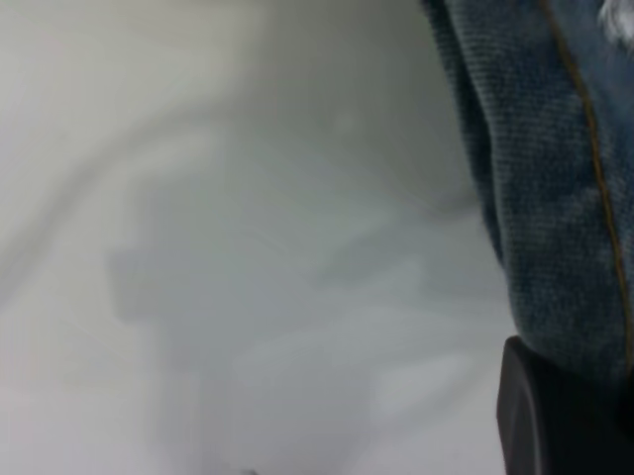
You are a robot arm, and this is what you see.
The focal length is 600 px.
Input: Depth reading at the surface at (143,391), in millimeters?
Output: approx. 208 mm
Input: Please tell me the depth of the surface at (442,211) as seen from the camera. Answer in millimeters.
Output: approx. 187 mm
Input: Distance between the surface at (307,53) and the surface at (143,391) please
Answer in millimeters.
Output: approx. 124 mm
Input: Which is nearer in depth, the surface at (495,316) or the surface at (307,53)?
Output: the surface at (307,53)
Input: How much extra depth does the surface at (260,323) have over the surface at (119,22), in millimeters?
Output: approx. 33 mm
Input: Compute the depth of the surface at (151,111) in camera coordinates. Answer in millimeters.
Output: approx. 175 mm
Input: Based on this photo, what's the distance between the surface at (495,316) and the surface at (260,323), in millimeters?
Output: approx. 78 mm
